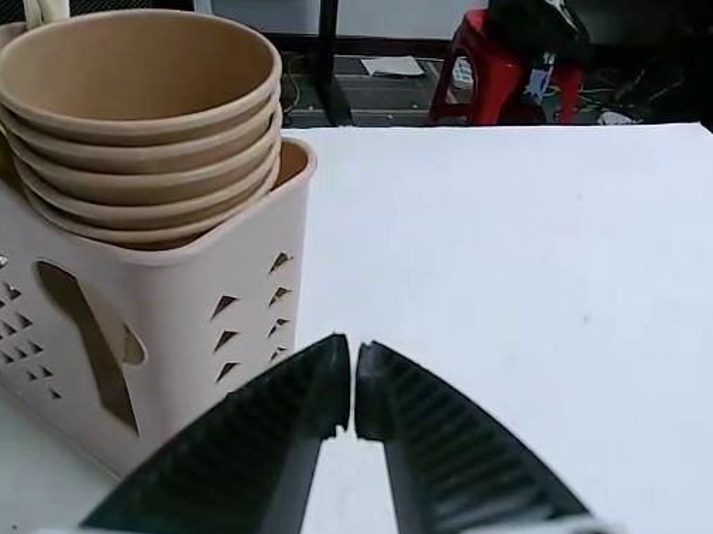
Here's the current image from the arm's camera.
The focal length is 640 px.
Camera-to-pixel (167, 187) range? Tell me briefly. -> Maybe 6.2 in.
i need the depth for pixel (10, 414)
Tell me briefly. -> Estimated at 12.2 in.
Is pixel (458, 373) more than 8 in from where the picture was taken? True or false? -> True
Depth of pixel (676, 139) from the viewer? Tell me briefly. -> About 19.5 in.
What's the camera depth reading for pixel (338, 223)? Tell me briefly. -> About 16.3 in from the camera.
